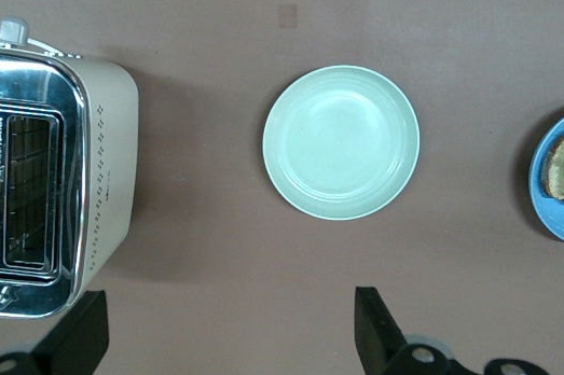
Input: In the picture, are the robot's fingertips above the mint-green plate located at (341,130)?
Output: no
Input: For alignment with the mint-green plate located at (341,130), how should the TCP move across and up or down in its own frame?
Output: right: 11.4 cm and up: 4.1 cm
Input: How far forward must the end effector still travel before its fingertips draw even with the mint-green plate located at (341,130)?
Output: 38.1 cm
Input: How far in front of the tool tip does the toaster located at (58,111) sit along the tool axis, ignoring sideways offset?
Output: 19.8 cm
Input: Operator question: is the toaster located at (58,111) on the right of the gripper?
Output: no
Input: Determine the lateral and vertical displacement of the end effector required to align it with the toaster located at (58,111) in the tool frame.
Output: left: 16.2 cm and up: 7.0 cm
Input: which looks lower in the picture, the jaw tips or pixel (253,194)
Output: the jaw tips
